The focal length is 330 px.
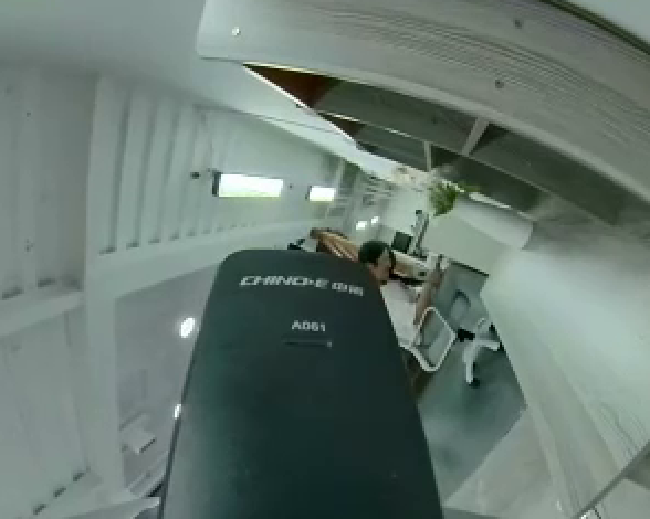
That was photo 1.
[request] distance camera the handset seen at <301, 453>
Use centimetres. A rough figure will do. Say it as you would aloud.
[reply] seven centimetres
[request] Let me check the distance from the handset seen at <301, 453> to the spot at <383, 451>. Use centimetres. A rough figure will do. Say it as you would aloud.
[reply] two centimetres
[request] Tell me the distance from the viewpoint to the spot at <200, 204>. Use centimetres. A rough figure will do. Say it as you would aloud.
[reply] two hundred eighty-seven centimetres
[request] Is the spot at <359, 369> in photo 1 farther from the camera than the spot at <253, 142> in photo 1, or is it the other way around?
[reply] the spot at <253, 142> in photo 1
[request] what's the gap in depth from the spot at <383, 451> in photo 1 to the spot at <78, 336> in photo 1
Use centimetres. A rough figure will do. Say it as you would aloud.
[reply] one hundred seventy-two centimetres
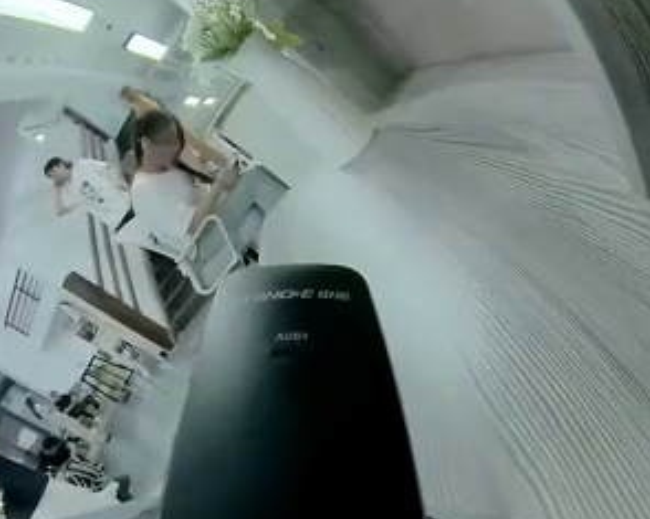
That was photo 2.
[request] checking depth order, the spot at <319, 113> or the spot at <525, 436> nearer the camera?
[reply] the spot at <525, 436>
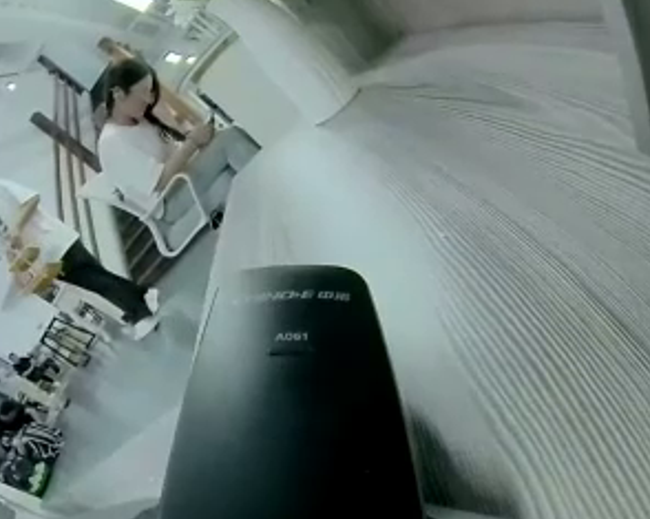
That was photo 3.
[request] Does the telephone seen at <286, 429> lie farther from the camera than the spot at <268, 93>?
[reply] no
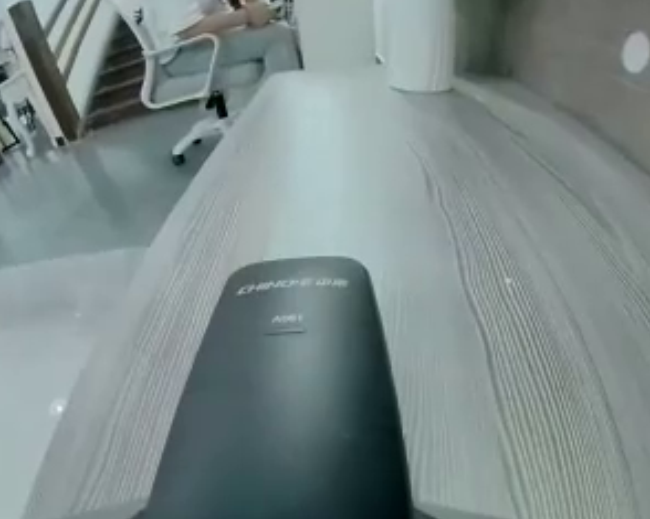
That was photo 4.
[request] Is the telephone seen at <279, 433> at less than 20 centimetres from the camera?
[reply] yes
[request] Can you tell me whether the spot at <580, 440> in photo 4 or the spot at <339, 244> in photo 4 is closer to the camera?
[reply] the spot at <580, 440> in photo 4
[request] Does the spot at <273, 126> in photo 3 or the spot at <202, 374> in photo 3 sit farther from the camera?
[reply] the spot at <273, 126> in photo 3
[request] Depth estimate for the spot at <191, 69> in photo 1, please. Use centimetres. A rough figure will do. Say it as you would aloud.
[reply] one hundred fifteen centimetres
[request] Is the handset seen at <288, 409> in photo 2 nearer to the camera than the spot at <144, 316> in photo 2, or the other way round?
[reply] the handset seen at <288, 409> in photo 2
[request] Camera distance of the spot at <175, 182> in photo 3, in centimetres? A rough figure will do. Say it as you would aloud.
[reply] one hundred thirty-one centimetres
